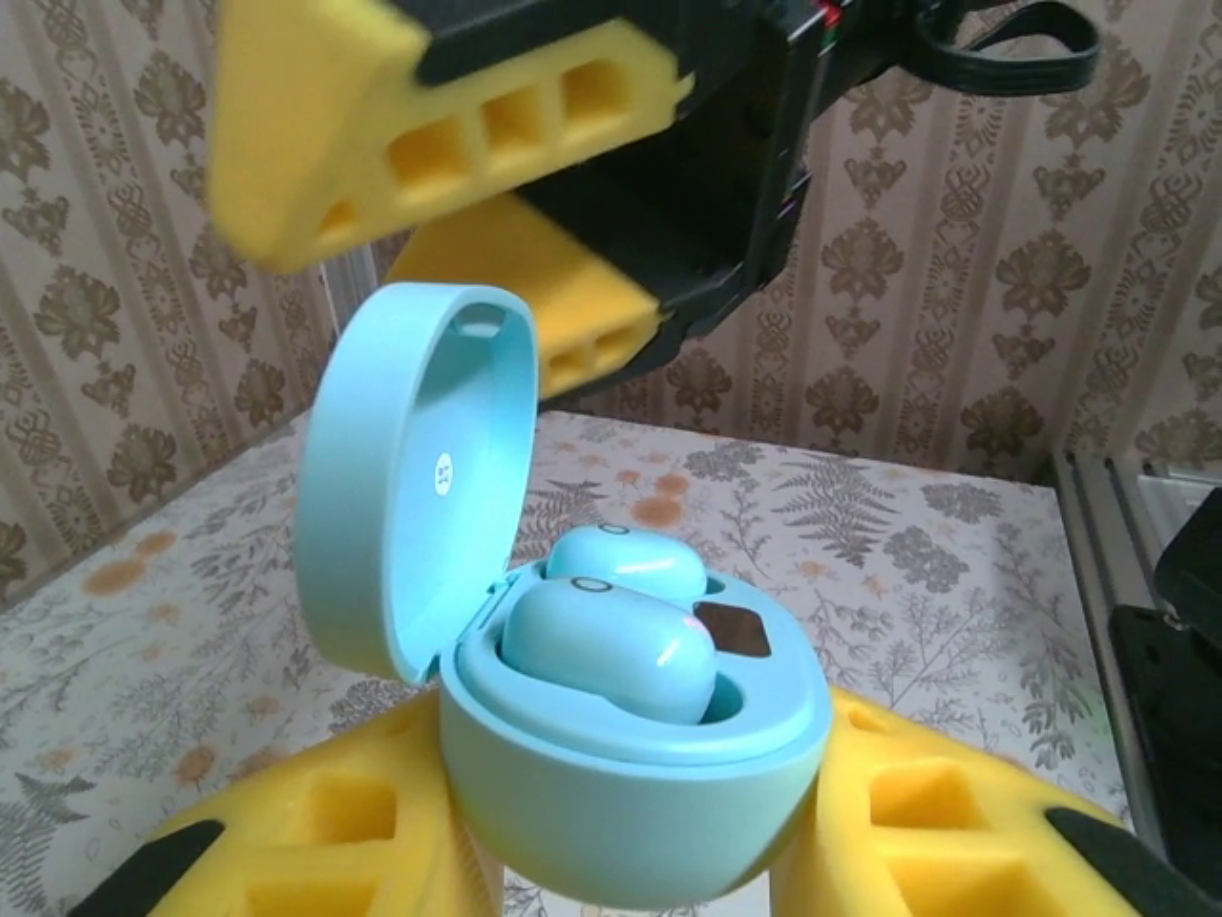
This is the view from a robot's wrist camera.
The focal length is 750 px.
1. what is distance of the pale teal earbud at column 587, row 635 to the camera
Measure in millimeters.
67 mm
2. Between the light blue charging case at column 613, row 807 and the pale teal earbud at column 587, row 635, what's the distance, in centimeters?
1.5 cm
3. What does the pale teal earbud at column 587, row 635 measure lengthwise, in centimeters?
2.0 cm
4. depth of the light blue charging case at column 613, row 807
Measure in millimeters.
58 mm
